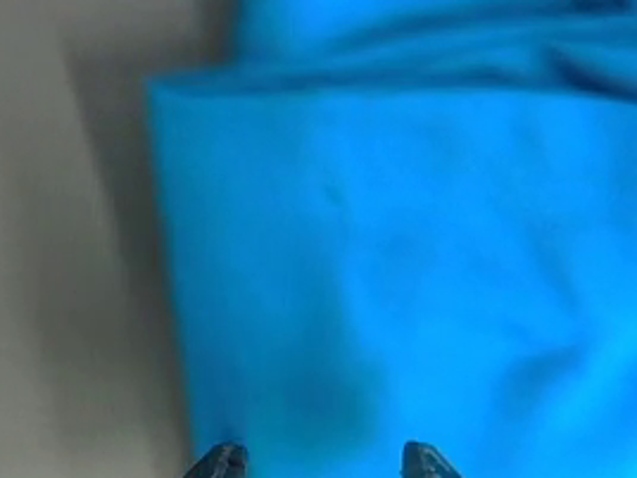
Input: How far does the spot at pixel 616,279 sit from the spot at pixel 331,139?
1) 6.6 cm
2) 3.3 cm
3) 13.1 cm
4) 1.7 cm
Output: 1)
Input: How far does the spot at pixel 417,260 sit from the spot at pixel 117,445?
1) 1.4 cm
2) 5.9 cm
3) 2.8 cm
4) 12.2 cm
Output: 2)
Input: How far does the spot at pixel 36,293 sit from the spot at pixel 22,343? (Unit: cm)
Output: 0.8 cm
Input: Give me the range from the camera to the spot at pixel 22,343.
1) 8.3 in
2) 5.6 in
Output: 2)
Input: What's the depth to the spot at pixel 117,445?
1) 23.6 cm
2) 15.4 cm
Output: 2)
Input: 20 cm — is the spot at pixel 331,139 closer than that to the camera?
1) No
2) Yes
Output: 2)
